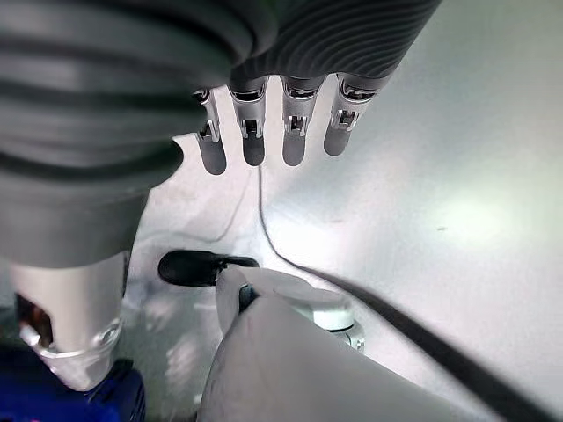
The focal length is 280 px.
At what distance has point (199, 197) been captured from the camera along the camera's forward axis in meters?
0.579

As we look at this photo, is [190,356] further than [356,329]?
Yes

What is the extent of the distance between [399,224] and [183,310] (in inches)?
20.30

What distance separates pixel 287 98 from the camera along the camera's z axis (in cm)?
14.6

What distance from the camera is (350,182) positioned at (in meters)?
0.639

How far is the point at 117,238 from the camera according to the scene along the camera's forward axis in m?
0.071

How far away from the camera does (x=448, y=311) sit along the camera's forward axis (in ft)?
2.200

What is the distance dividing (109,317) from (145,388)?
0.555 m

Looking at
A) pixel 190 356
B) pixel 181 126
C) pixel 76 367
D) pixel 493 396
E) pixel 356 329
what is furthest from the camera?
pixel 190 356

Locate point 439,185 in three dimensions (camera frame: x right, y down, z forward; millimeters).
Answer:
(414, -89, 679)

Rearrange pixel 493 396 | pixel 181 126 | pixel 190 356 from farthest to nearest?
pixel 190 356, pixel 493 396, pixel 181 126

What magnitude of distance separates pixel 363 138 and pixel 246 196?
0.305 meters

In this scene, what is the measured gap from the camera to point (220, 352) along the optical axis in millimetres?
132

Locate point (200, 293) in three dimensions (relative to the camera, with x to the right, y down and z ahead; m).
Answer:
(-0.136, 0.141, 0.564)

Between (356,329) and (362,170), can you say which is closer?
(356,329)

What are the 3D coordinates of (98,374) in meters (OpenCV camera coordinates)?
(-0.058, 0.052, 0.097)

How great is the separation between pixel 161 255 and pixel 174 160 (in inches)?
20.73

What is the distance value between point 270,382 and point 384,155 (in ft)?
2.163

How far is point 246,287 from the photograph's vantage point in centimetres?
23.9

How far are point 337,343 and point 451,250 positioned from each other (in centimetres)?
69.1

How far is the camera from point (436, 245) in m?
0.672

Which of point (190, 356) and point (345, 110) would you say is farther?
point (190, 356)

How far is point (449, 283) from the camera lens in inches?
26.56
